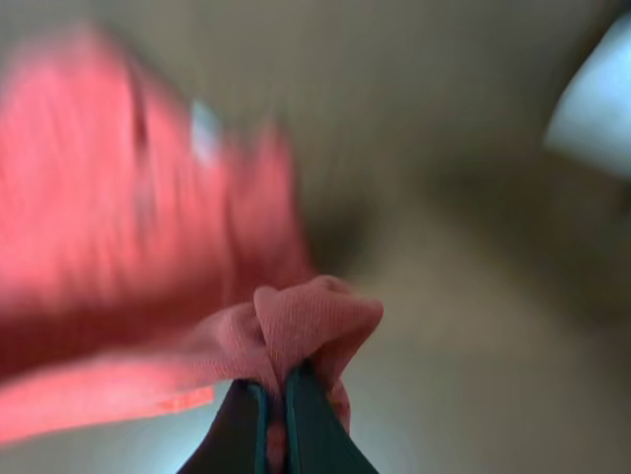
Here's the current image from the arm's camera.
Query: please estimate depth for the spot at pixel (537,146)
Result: It's roughly 299 mm from the lens.
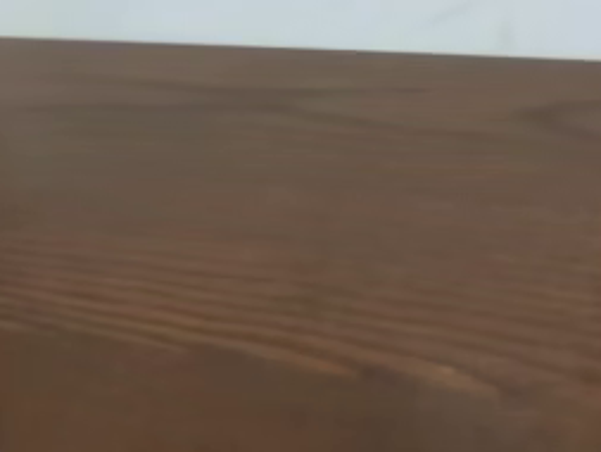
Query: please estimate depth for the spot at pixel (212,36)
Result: It's roughly 667 mm from the lens.
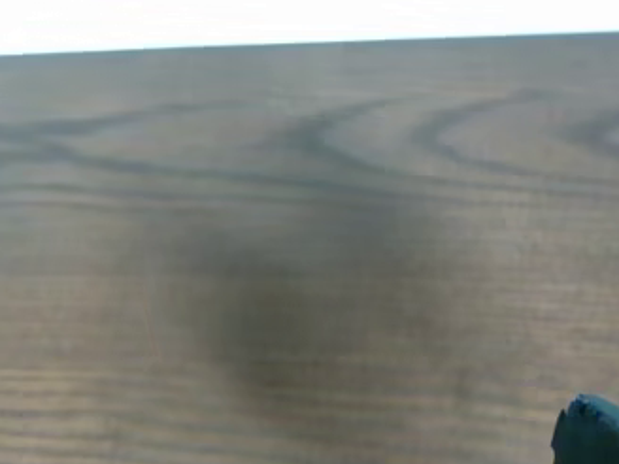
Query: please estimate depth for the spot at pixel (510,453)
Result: It's roughly 330 mm from the lens.
